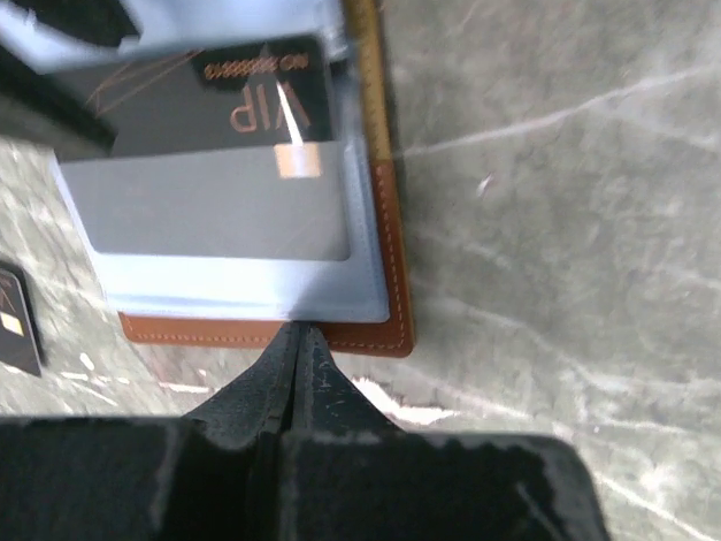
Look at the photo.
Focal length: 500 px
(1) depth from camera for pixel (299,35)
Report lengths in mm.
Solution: 105 mm
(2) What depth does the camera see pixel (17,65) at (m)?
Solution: 0.07 m
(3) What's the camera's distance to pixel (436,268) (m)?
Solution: 0.13 m
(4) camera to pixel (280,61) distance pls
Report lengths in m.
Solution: 0.11 m
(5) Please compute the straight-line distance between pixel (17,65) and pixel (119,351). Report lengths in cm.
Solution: 14 cm
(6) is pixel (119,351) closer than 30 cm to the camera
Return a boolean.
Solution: true
